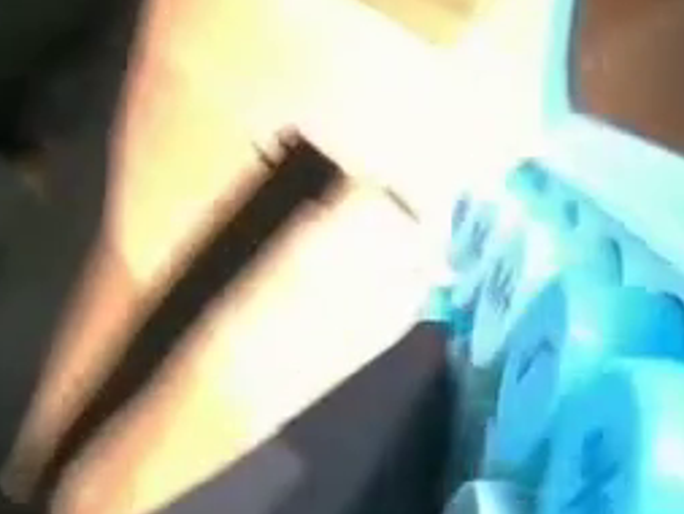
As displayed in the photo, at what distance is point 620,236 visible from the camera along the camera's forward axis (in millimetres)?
82

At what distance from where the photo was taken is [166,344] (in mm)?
212

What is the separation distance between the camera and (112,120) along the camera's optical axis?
0.827 ft

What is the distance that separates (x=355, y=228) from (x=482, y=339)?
0.100m

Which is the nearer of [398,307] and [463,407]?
[463,407]

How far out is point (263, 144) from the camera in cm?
21.3

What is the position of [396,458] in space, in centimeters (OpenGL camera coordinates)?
(0.5, -1.7, -7.5)

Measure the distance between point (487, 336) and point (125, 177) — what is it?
170mm

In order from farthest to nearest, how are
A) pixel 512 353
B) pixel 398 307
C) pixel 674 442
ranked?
pixel 398 307
pixel 512 353
pixel 674 442

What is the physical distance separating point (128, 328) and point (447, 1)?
10.8cm

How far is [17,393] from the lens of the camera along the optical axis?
0.780 ft

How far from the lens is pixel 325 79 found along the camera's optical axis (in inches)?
8.17

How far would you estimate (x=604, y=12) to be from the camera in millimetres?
114

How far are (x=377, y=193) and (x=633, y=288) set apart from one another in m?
0.118

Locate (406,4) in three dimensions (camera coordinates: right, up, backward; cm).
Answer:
(1.5, 5.8, -19.9)

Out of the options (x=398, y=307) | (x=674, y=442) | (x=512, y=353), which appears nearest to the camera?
(x=674, y=442)

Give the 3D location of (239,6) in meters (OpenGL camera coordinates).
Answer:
(-0.026, 0.066, -0.235)

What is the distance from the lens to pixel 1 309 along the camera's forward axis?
0.812 feet

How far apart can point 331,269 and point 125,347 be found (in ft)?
0.197

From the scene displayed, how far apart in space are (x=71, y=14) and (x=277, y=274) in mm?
116

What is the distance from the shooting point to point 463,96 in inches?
7.12

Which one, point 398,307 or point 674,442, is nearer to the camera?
point 674,442

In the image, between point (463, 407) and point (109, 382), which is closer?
point (463, 407)
